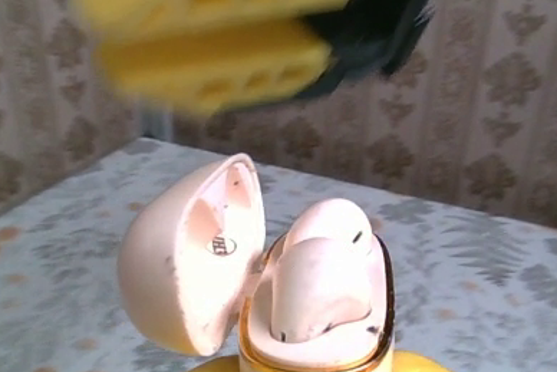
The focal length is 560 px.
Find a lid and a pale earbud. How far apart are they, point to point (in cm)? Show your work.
Lid: at (190, 252), depth ≈ 8.4 cm
Pale earbud: at (320, 280), depth ≈ 7.4 cm
Offset across the image ≈ 1.9 cm
Depth offset = 8.4 − 7.4 = 1.0 cm
Total distance = √(offset across the image² + depth offset²) = √(1.9² + 1.0²) = 2.1 cm
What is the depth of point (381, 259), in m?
0.09
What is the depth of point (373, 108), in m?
0.78
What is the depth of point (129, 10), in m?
0.12
